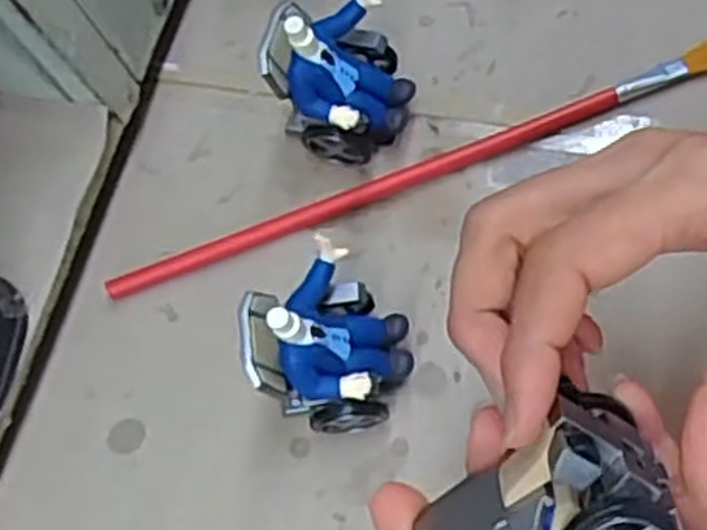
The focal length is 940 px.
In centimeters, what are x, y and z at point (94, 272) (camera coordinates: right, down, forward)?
(-9.4, 0.2, 38.7)

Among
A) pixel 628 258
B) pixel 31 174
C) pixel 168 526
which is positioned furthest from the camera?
pixel 31 174

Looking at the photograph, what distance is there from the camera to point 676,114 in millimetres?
373

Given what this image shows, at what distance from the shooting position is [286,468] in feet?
1.161

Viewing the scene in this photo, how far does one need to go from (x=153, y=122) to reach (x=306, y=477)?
0.533 ft

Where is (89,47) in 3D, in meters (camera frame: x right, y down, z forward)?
(-0.091, -0.078, 0.363)

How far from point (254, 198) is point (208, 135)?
0.035 meters

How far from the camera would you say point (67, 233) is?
37.7 centimetres

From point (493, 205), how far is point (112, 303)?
201 millimetres

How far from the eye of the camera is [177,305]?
0.384 meters

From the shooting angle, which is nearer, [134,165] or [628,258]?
[628,258]

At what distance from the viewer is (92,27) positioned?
365mm

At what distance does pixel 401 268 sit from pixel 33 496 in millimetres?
152

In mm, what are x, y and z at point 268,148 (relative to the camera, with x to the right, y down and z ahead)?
(-33, -48, 401)

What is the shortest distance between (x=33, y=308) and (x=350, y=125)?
0.128m

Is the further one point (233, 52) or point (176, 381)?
point (233, 52)

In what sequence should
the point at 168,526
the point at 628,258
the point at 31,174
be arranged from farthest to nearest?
the point at 31,174 > the point at 168,526 > the point at 628,258

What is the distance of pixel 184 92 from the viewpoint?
16.42 inches

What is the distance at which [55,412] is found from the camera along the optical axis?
0.375 meters

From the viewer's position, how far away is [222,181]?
0.400 metres

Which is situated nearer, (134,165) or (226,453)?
(226,453)

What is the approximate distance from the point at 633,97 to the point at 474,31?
0.255ft

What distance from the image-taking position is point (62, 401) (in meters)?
0.376
